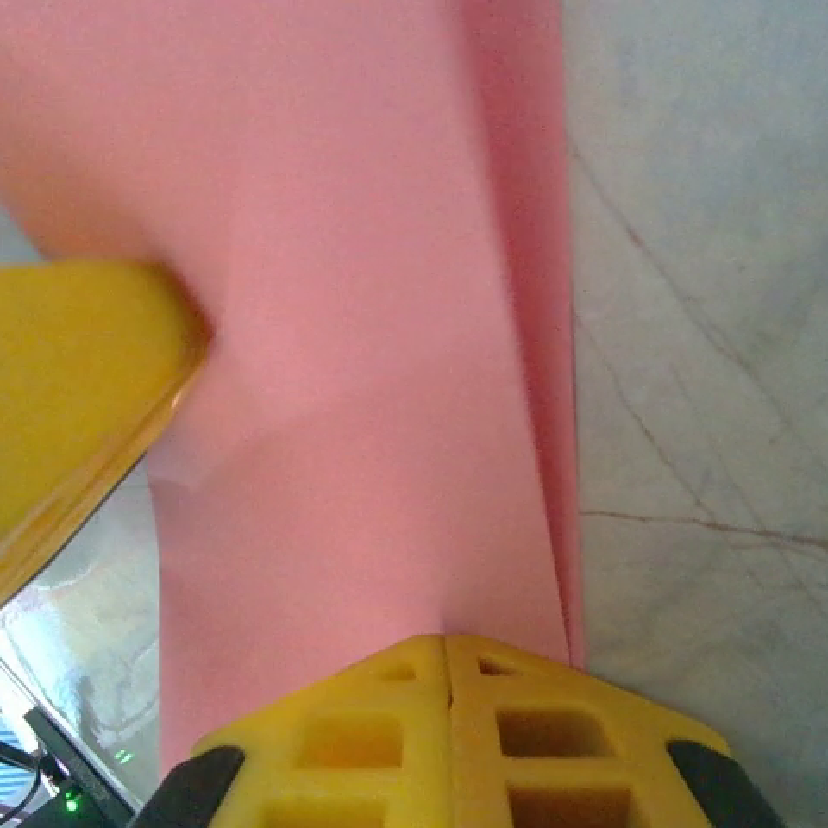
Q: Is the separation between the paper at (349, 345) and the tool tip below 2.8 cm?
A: No.
